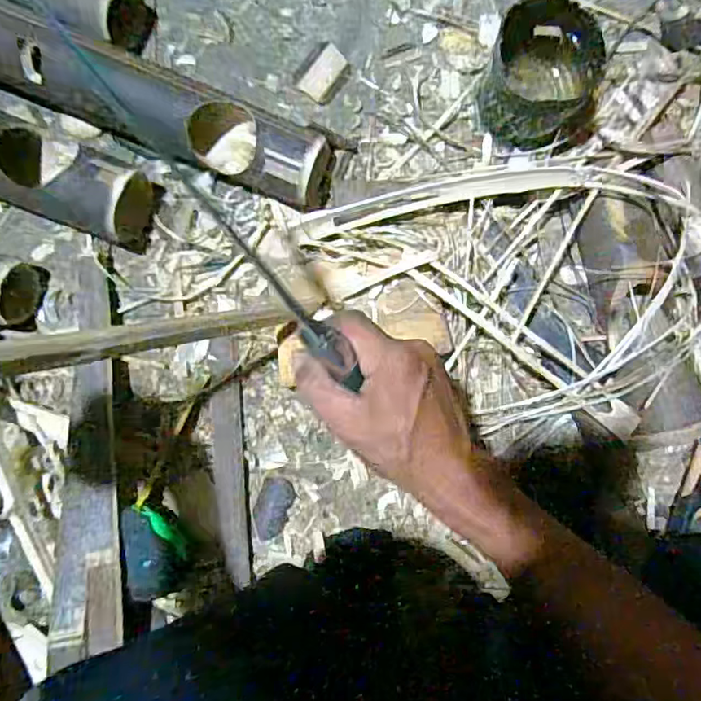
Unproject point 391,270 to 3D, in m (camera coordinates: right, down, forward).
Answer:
(0.041, -0.074, 0.556)

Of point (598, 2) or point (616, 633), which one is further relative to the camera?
point (598, 2)

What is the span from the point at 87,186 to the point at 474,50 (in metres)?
0.40

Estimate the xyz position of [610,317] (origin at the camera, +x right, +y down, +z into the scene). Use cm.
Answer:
(26.6, -3.3, 57.0)

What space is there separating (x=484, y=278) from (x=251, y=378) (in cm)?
25.9

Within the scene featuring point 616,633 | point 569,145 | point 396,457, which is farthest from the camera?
point 569,145

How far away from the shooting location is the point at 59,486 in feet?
1.97

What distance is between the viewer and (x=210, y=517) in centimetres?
59.7

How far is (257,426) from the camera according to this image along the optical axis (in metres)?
0.61

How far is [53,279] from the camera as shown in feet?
2.05

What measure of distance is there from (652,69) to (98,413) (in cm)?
66.8

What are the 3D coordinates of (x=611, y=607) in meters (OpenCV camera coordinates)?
(0.258, 0.256, 0.544)

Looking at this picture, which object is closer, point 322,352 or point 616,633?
point 322,352

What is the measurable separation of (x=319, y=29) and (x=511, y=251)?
0.998ft

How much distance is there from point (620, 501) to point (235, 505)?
38.9 centimetres

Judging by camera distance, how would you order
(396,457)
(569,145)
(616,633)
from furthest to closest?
(569,145), (616,633), (396,457)

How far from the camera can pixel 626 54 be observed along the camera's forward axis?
0.61m

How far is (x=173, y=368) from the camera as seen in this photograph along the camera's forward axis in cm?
61.4

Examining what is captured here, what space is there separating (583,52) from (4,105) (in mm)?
568

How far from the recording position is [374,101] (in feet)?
2.05

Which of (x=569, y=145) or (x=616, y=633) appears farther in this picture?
(x=569, y=145)

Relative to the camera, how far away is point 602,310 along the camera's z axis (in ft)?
1.88

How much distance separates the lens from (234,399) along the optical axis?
0.61 m
